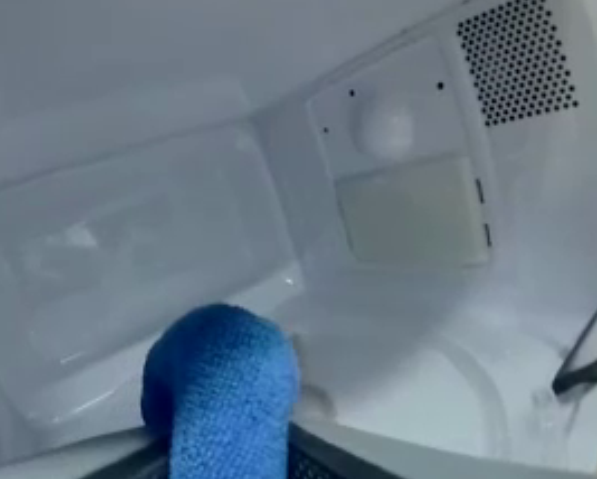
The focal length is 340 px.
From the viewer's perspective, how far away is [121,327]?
248 mm

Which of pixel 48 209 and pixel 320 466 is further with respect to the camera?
pixel 48 209

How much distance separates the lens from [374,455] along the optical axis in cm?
7.5

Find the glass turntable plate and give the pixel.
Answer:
(432,372)

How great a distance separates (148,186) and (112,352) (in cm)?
14.3

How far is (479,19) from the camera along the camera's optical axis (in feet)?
0.49

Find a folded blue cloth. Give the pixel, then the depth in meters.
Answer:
[222, 457], 0.060 meters

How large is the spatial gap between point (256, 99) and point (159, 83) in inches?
3.71

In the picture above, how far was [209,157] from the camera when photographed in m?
0.29

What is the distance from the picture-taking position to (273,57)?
19.6cm

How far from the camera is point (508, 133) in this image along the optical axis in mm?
164

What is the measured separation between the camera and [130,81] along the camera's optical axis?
0.16 m

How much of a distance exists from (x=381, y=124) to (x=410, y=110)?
2.3 centimetres

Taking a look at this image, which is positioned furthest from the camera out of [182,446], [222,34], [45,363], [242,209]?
[242,209]

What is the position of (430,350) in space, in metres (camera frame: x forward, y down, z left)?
(0.185, 0.062, -0.076)

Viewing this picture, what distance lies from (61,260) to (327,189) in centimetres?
21.6

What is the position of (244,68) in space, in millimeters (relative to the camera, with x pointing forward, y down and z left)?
(199, -108, 31)

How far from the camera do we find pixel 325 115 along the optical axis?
0.811 feet
